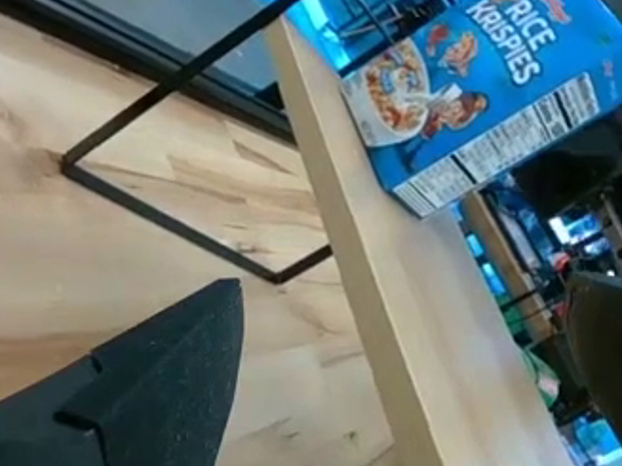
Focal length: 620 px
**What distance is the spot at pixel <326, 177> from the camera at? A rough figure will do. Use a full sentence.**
Seen from the camera, the spot at pixel <326, 177> lies at a depth of 9 inches.

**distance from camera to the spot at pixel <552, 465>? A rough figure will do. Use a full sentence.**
Relative to the camera, the spot at pixel <552, 465> sits at a depth of 11 inches.

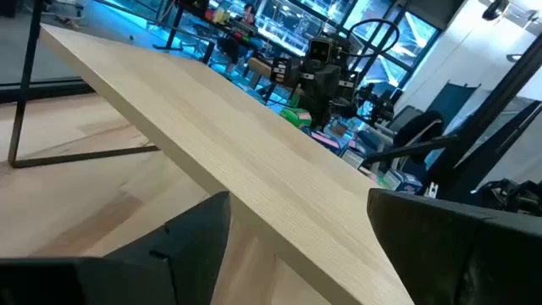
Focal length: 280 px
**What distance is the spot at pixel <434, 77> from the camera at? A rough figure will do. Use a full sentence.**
Seen from the camera, the spot at pixel <434, 77> lies at a depth of 115 inches.

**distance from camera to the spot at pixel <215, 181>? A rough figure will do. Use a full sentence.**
Relative to the camera, the spot at pixel <215, 181> sits at a depth of 6 inches.

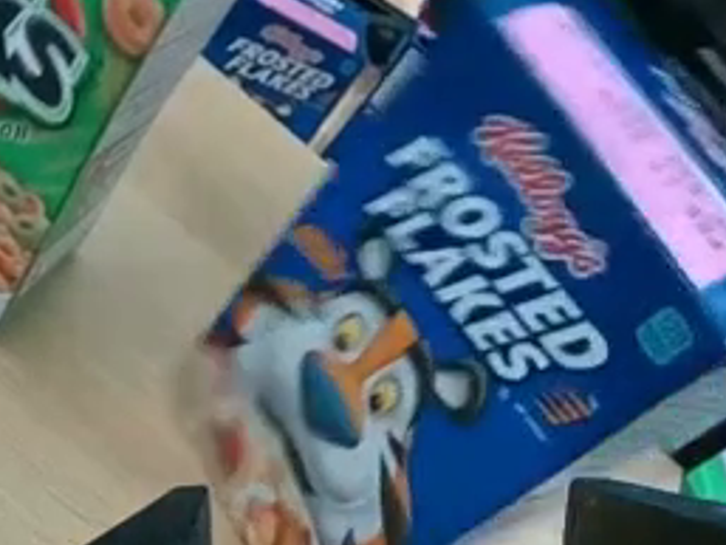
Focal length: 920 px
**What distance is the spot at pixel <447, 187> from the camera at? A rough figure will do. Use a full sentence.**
Seen from the camera, the spot at pixel <447, 187> lies at a depth of 6 inches.

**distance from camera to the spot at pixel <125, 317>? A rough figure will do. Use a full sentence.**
Relative to the camera, the spot at pixel <125, 317> sits at a depth of 9 inches.

